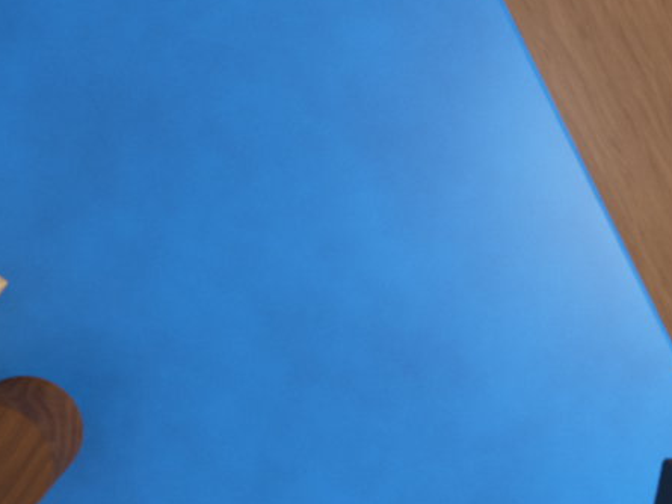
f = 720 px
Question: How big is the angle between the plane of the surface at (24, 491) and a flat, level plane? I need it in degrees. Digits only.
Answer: 0

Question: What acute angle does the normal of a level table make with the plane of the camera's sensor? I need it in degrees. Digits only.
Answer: 83

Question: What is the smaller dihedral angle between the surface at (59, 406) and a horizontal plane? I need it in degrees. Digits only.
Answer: 90

